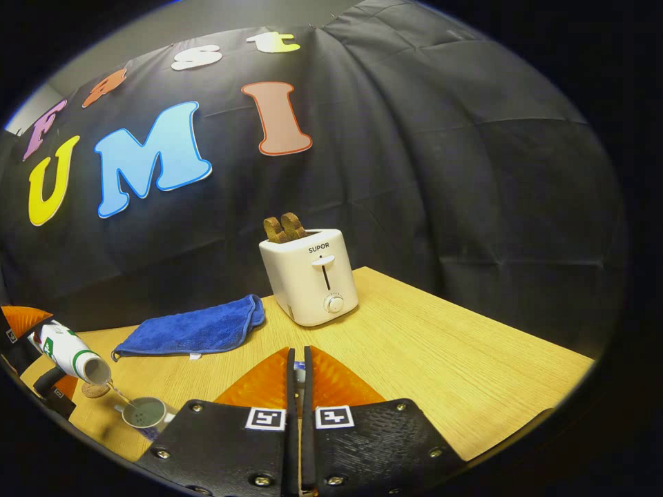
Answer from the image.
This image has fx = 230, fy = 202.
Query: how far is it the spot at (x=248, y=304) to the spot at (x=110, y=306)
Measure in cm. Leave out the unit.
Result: 47.6
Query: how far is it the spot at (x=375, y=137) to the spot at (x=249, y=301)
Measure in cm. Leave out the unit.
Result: 60.7
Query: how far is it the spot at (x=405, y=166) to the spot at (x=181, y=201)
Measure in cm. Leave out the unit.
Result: 59.7
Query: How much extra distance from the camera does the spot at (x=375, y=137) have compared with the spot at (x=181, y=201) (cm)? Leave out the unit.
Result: 11.3
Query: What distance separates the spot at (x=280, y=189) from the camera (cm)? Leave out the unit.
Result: 57.4
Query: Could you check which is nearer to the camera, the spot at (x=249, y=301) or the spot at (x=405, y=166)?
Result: spot at (x=249, y=301)
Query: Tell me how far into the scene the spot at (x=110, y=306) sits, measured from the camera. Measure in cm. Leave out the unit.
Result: 38.2
